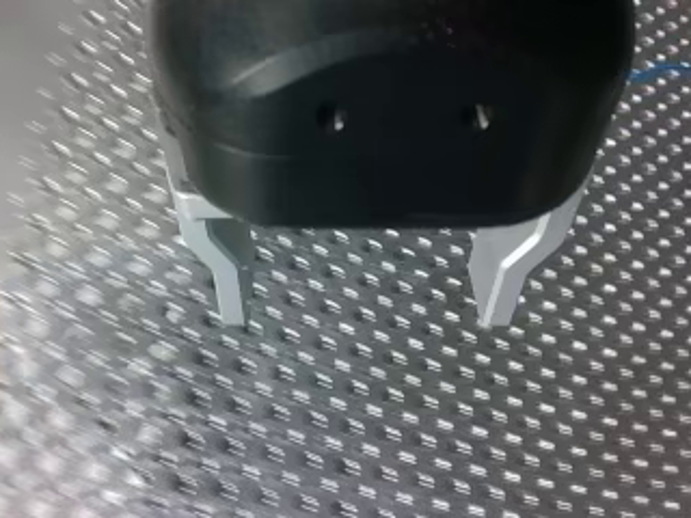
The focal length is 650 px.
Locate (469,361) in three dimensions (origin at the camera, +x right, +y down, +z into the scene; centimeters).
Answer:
(6.9, 5.7, 36.8)

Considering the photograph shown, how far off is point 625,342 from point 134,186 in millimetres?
296

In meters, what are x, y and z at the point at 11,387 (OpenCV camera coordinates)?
(-0.155, 0.060, 0.298)

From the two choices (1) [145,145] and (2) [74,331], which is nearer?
(2) [74,331]

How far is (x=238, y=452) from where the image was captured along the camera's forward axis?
0.319 metres

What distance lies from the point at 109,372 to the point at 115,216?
8.0 cm

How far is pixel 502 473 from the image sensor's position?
0.354 m

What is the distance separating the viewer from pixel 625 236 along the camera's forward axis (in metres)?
0.423

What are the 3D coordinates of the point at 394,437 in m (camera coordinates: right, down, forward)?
(0.025, 0.094, 0.343)

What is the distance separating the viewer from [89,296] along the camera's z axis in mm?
320

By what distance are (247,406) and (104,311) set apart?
0.085 meters

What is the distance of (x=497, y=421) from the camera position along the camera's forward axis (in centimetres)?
36.3

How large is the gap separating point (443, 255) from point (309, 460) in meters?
0.139

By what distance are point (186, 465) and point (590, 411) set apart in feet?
0.747

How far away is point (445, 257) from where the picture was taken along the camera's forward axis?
382mm

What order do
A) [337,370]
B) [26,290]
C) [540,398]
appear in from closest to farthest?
[26,290] < [337,370] < [540,398]

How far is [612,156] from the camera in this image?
17.25 inches

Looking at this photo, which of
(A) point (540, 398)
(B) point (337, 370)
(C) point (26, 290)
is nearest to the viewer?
(C) point (26, 290)

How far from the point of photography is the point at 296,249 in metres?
0.357

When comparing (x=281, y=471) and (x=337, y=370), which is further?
(x=337, y=370)

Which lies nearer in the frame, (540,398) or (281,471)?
(281,471)

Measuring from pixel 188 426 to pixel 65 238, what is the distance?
11.2cm

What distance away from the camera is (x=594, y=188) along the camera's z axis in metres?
0.427
